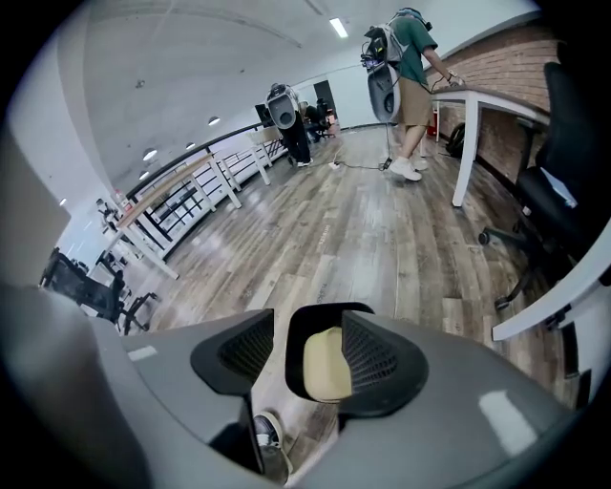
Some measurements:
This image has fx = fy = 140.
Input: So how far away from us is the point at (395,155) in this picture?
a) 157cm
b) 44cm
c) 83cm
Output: a
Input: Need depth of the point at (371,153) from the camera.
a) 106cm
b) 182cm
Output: b
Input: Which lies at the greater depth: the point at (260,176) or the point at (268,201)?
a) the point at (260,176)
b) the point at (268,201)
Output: a
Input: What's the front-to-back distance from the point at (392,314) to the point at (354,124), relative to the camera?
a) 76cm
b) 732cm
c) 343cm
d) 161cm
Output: c
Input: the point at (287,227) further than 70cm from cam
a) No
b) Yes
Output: b
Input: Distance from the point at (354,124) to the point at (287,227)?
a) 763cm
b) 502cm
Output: b
